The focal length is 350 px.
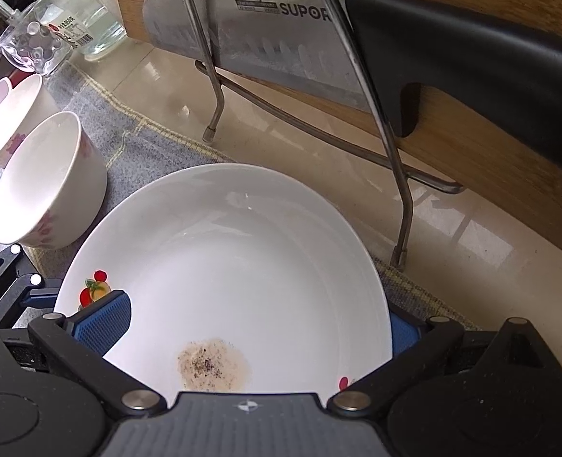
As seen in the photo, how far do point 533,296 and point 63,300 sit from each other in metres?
0.245

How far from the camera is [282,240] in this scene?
15.9 cm

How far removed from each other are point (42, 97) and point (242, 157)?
0.227 meters

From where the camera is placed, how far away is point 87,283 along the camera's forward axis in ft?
0.606

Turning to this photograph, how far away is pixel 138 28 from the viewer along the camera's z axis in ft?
0.682

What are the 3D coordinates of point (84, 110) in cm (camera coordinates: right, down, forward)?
(-19.2, -11.5, 30.2)

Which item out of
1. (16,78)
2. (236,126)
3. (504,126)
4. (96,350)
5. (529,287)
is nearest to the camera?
(504,126)

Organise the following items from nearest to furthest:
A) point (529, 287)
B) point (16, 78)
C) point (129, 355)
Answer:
point (529, 287)
point (129, 355)
point (16, 78)

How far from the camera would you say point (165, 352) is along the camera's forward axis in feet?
0.568

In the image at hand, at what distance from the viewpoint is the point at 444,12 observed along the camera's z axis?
0.067m

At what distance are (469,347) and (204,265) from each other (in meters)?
0.137

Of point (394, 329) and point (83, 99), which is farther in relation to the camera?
point (83, 99)

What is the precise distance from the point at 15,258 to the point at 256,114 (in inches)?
7.17

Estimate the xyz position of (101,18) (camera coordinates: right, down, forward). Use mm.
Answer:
(-193, -232, 311)

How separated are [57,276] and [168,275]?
109 mm

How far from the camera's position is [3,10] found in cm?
43.4

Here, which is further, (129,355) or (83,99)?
(83,99)

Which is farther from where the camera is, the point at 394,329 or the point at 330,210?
the point at 330,210

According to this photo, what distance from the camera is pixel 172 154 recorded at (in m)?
0.231

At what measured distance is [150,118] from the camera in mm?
261

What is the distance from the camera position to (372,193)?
178 millimetres

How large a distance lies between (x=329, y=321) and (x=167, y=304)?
0.089 meters

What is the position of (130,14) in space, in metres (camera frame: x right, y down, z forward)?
(-0.104, -0.151, 0.205)
